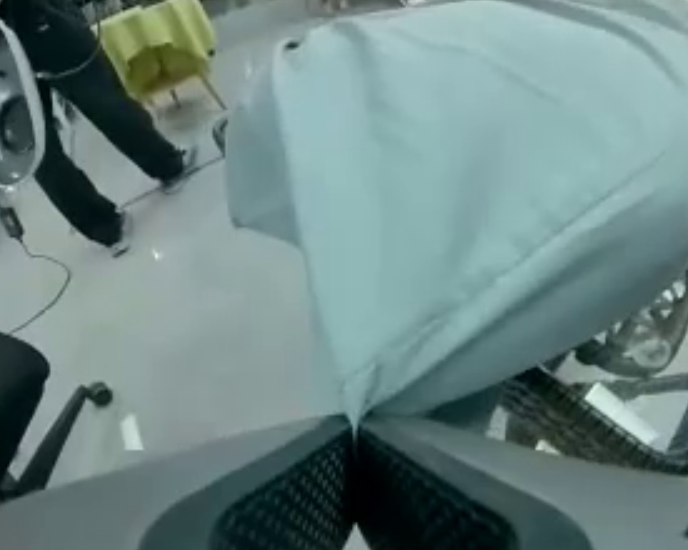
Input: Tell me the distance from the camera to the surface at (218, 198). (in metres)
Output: 1.55
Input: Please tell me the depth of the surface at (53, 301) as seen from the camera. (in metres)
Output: 1.31
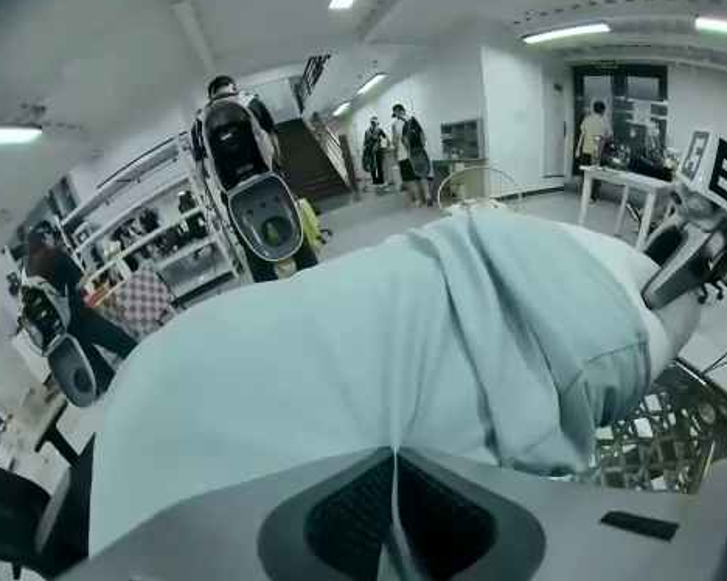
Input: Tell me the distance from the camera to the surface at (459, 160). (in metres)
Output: 3.38
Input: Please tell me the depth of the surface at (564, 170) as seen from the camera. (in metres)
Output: 3.68
